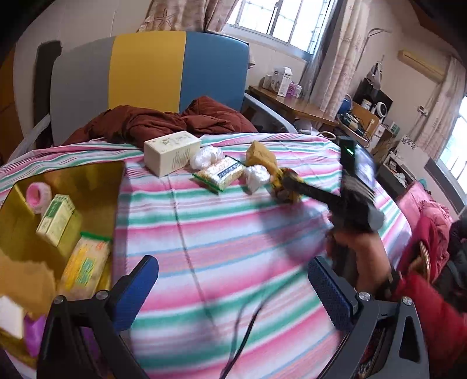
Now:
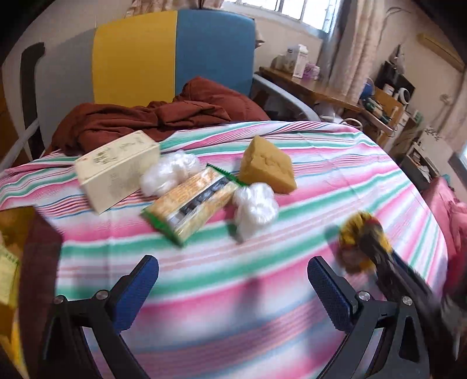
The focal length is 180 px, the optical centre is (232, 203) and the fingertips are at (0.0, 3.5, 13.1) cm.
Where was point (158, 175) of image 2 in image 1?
[203, 156]
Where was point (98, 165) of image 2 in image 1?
[167, 145]
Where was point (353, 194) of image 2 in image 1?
[318, 180]
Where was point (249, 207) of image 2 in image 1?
[254, 173]
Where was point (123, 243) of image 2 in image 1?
[182, 192]
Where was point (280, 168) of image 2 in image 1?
[269, 159]
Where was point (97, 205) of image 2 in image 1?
[161, 172]
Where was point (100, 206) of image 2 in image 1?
[163, 172]
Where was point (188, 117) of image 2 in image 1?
[208, 126]
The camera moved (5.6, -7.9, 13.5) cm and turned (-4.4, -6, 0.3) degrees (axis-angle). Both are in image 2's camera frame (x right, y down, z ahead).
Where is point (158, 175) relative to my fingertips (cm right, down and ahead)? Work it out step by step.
In image 1: (203, 156)
Lens distortion: small
Corrected for the turn = (203, 156) rotated by (4.4, 6, -0.3) degrees = (221, 142)
Parallax in x = 221 − 158 = 63 px
Pixels from centre = 221 − 232 = -11 px
Depth = (focal length × move right − pixels from centre × move ahead) / parallax = (180 × 5.6 − (-11) × 13.5) / 63 = (1008 − (-148.5)) / 63 = 1156.5 / 63 = 18.4 cm
Right of the camera ≈ -8.2 cm
Down from the camera ≈ -3.1 cm
From the fingertips = (right, down, depth) − fingertips = (-8.2, -3.1, 18.4) − (0.0, 3.5, 13.1) = (-8.2, -6.6, 5.3) cm
Between the fingers? no
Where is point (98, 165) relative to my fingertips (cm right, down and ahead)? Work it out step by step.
In image 1: (167, 145)
Lens distortion: too large to triangulate
Depth ≈ 14.3 cm
Right of the camera ≈ -13.8 cm
Down from the camera ≈ -4.0 cm
From the fingertips = (right, down, depth) − fingertips = (-13.8, -4.0, 14.3) − (0.0, 3.5, 13.1) = (-13.8, -7.5, 1.2) cm
Between the fingers? no
